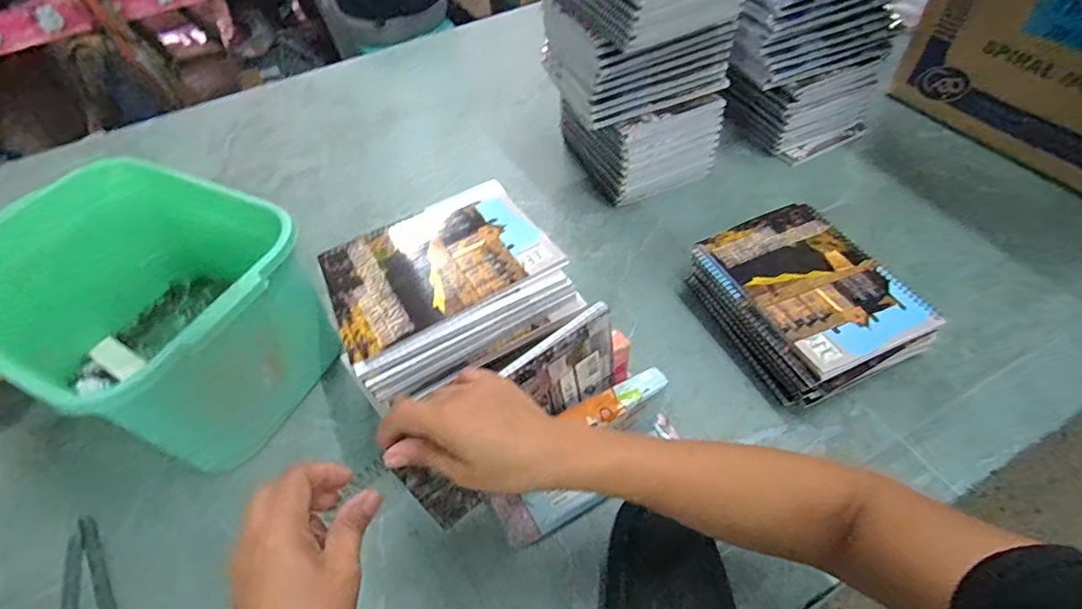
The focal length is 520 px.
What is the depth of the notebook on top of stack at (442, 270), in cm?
49.2
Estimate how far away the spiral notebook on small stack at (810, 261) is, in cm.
55.6
